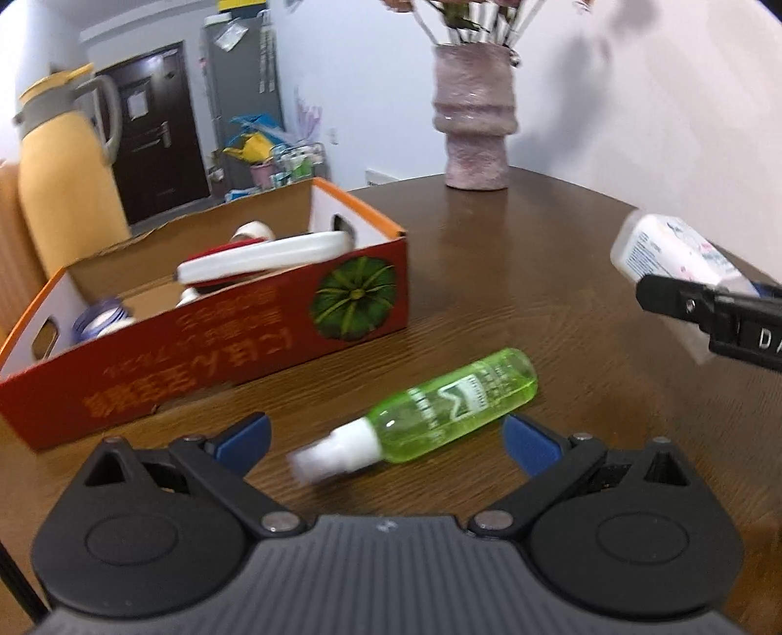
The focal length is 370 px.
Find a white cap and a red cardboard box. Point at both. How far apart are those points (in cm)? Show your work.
White cap: pixel (351, 446), depth ≈ 15.7 cm
Red cardboard box: pixel (175, 353), depth ≈ 19.2 cm
Offset across the image ≈ 11.7 cm
Depth offset = 19.2 − 15.7 = 3.5 cm
Distance = √(offset across the image² + depth offset²) = √(11.7² + 3.5²) = 12.2 cm
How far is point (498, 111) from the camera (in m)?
0.461
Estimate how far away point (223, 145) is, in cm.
240.1
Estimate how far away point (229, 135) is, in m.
2.365
